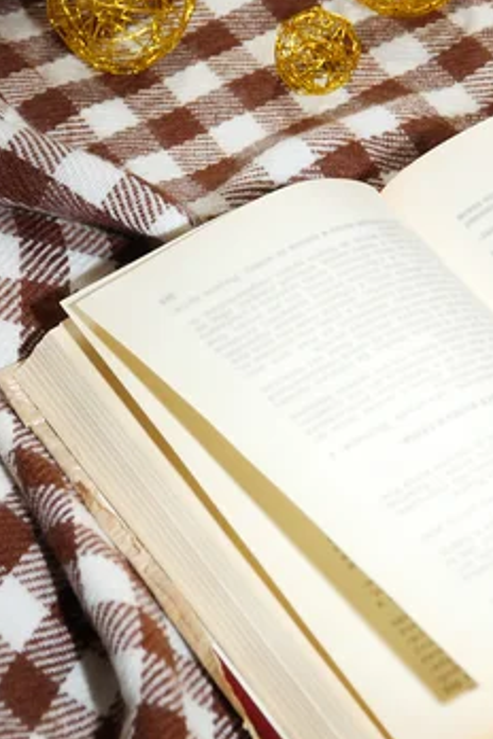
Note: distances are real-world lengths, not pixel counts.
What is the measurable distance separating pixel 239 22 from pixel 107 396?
276mm

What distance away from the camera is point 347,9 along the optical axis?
83 centimetres

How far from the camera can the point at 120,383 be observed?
25.4 inches

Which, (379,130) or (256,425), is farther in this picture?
(379,130)

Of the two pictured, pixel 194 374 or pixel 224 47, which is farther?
pixel 224 47

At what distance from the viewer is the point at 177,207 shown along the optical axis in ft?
2.32

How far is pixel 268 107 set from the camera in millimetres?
792

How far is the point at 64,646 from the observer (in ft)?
2.05

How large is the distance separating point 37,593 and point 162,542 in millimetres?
60

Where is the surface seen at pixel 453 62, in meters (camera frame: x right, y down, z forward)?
(0.11, -0.16, 0.81)

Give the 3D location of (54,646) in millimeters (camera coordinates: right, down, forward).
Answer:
(-77, 112, 624)

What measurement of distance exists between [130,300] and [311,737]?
20 cm

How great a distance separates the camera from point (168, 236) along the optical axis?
71 cm

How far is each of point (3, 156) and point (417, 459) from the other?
0.79ft

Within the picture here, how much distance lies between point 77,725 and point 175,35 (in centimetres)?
36

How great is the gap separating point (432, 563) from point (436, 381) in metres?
0.08

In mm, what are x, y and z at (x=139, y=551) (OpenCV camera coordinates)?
(-43, 74, 626)

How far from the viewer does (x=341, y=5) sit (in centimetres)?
83

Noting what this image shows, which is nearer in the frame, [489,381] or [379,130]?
[489,381]

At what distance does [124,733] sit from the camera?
590mm

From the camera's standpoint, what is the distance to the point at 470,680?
1.85 ft
